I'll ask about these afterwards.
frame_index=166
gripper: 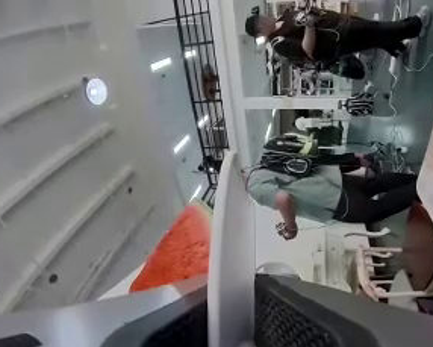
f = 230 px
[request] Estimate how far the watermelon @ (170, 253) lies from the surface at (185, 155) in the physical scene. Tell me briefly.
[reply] About 6.78 meters, straight-line.
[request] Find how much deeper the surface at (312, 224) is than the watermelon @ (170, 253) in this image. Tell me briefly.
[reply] About 2.60 meters.
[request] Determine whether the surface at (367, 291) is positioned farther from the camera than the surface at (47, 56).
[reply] nope
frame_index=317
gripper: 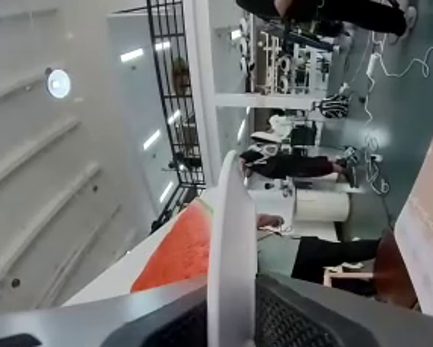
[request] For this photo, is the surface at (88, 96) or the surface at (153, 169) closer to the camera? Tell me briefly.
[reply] That would be the surface at (88, 96).
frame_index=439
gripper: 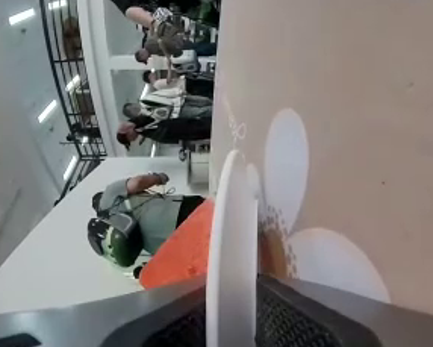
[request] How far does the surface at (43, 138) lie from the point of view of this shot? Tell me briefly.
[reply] The camera is 5.21 meters from the surface at (43, 138).
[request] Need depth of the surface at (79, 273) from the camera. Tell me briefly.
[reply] That's 2.19 meters.
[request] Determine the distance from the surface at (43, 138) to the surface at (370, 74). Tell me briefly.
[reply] Roughly 6.88 meters in a straight line.
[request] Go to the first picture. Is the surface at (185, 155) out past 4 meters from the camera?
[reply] yep
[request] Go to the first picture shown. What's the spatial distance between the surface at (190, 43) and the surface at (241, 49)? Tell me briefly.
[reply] It's about 1.15 meters.
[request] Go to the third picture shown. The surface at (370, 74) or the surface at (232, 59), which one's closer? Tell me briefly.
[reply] Closer: the surface at (370, 74)
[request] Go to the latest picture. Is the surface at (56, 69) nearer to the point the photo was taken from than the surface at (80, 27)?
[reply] nope
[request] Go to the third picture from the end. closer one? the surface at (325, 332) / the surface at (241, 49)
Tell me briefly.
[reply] Going with the surface at (325, 332).
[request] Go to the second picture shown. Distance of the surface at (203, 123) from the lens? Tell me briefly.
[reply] 5.06 meters.
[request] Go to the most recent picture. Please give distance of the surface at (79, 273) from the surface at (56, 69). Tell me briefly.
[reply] Roughly 4.27 meters.
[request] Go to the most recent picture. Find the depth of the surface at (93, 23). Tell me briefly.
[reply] It's 3.49 meters away.
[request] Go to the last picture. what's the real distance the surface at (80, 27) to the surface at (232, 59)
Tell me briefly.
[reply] My estimate is 4.78 meters.
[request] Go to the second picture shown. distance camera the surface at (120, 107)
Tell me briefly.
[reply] Around 5.41 meters.
